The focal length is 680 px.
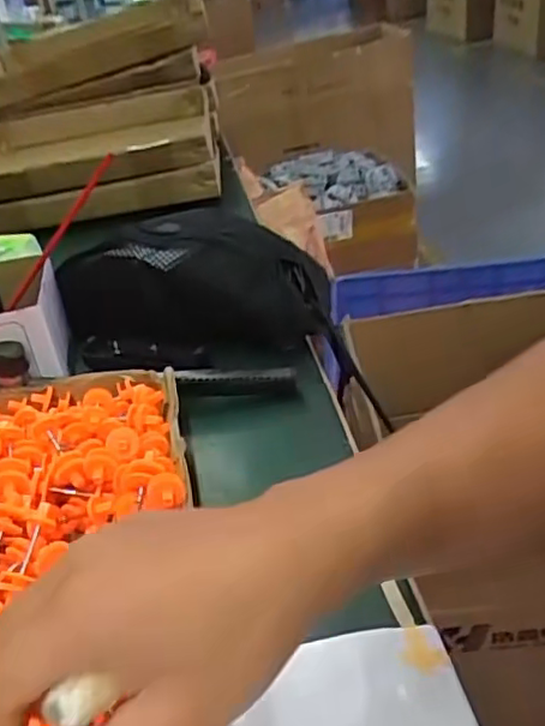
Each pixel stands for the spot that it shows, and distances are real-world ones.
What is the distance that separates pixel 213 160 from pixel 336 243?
1.009m

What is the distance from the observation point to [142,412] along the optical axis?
461 millimetres

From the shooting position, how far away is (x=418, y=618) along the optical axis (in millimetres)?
359

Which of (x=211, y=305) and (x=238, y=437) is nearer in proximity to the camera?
(x=238, y=437)

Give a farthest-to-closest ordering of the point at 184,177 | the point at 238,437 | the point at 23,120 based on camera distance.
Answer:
the point at 23,120 > the point at 184,177 > the point at 238,437

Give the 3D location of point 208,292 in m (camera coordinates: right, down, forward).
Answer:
(-0.056, -0.061, 0.594)

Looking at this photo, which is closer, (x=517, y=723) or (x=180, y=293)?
(x=180, y=293)

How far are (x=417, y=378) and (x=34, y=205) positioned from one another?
23.38 inches

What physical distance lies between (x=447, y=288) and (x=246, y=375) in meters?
1.110

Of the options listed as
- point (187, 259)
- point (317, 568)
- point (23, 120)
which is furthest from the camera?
point (23, 120)

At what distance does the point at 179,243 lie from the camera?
59.3 centimetres

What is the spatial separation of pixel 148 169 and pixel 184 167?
4.7 cm

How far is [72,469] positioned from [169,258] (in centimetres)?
24.1

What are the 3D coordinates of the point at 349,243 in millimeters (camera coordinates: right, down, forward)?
(207, -323, 1908)

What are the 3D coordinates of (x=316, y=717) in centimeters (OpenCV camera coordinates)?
(2.1, 16.8, 31.5)

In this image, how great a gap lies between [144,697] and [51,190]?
0.800 m

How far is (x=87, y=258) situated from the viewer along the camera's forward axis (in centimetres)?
61.9

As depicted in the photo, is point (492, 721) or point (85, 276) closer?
point (85, 276)

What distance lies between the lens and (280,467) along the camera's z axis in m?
0.484

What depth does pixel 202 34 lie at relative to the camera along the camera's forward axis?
46.21 inches

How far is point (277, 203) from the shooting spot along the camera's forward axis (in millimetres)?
1325

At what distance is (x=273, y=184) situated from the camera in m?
1.869

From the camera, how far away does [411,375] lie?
1032mm
